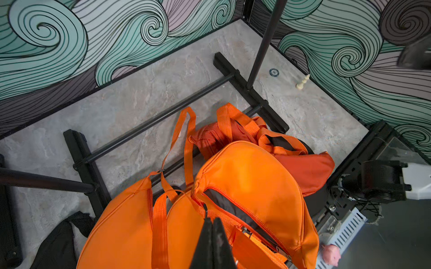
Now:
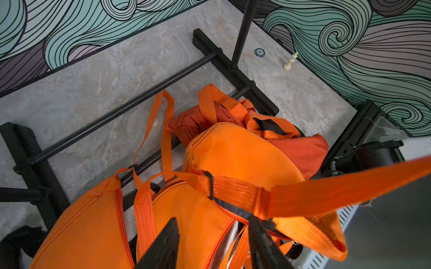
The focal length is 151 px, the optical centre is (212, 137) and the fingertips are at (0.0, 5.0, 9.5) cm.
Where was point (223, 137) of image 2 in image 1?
[234, 157]
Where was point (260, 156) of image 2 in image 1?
[266, 175]
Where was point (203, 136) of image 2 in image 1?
[216, 157]
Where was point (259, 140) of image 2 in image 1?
[267, 159]
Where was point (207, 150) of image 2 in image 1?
[218, 169]
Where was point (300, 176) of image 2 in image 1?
[300, 197]
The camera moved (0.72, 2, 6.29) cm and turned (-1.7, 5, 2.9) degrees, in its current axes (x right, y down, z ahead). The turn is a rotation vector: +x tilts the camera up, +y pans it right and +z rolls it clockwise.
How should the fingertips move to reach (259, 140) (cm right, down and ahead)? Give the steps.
In image 1: (267, 159)
Lens distortion: small, but non-square pixels can throw off triangulation
Estimated depth ≈ 25.2 cm
Right of the camera = (x − centre x) × depth / focal length = (259 − 212) × 25.2 / 151 = 7.8 cm
Down from the camera = (y − centre y) × depth / focal length = (140 − 137) × 25.2 / 151 = 0.5 cm
From the fingertips = (right, down, depth) − fingertips = (7.8, 0.5, 25.2) − (0.0, 5.0, 9.5) = (7.8, -4.5, 15.7) cm
Would the fingertips close on that exact spot? no
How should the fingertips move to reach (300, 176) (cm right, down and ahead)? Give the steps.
In image 1: (300, 197)
Lens distortion: small
Corrected for the turn = (300, 197) rotated by (1.7, -5, -2.9) degrees = (285, 185)
Shift in x = 285 − 300 = -15 px
Pixels from centre = 285 − 212 = 73 px
Depth = (focal length × move right − pixels from centre × move ahead) / shift = (151 × 0.72 − 73 × 6.29) / (-15) = (108.72 − 459.17) / (-15) = -350.45 / (-15) = 23.4 cm
Right of the camera ≈ 13.7 cm
Down from the camera ≈ 5.7 cm
From the fingertips = (right, down, depth) − fingertips = (13.7, 5.7, 23.4) − (0.0, 5.0, 9.5) = (13.7, 0.7, 13.9) cm
Would the fingertips close on that exact spot? no
